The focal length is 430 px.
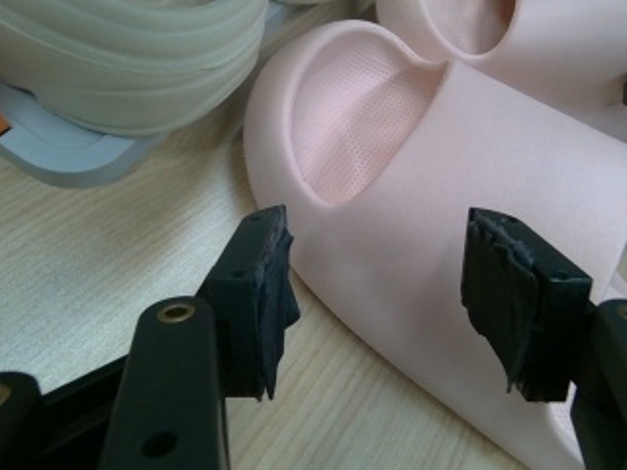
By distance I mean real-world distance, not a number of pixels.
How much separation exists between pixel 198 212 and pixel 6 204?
0.062 m

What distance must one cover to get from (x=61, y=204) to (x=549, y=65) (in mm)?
208

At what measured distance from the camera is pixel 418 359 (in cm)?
14.6

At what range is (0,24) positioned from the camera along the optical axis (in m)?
0.119

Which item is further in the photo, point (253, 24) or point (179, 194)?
point (179, 194)

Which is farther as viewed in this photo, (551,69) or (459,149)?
(551,69)

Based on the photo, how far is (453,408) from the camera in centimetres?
15.7

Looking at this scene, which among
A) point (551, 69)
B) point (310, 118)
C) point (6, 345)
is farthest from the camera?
point (551, 69)

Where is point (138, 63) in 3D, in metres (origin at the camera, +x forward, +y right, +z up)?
(0.122, -0.050, 0.049)

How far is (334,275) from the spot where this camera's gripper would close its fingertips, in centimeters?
3.6

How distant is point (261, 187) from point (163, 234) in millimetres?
40

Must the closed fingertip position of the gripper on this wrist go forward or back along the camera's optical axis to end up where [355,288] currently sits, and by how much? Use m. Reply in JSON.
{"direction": "forward", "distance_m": 0.032}

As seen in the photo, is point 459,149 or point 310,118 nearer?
point 459,149

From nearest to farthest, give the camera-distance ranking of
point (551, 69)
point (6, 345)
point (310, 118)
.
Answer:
point (6, 345), point (310, 118), point (551, 69)

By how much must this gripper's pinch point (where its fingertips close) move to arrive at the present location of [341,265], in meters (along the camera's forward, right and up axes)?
(0.031, -0.006, -0.004)

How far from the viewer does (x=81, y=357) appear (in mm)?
136

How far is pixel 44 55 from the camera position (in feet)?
0.404

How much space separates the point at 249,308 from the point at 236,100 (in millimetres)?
135

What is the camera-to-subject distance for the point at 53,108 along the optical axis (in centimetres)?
14.7

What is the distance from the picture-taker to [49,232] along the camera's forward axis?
147 millimetres

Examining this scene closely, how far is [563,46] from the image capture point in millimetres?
180

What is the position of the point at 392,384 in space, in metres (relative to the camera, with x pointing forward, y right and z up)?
(0.162, 0.031, -0.058)

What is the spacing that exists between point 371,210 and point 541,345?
0.228 feet

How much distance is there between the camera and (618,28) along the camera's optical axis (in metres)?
0.177

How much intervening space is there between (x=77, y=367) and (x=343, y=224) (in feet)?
0.311

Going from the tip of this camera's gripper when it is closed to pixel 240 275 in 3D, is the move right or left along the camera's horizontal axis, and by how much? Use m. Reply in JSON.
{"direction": "left", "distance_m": 0.029}

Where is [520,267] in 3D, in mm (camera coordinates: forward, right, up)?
(77, 39, -6)
